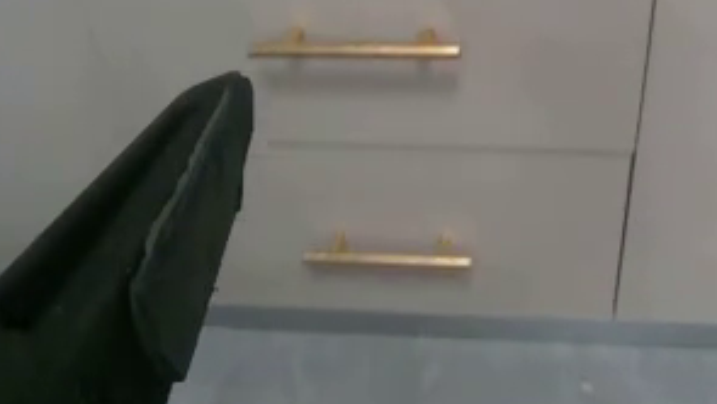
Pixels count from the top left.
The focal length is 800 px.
What's the z-distance of the spot at pixel (652, 210) from the camera? A rough figure will do. Answer: Approximately 60cm.
Check whether the spot at pixel (436, 373) lies at a greater depth than the spot at pixel (171, 27). Answer: Yes.
So how far away from us is the spot at pixel (314, 54) in this picture? A rough figure will do. Answer: Approximately 54cm.
How far would I have to move to get from the spot at pixel (460, 191) to the spot at pixel (652, 210) in a straight line? A rough figure will do. Answer: Approximately 15cm.
Quick one: depth of the spot at pixel (460, 191)? A rough figure will do. Answer: Approximately 62cm.
How far away from the viewer does the spot at pixel (640, 366) sit? A rough figure will do. Answer: Approximately 79cm.
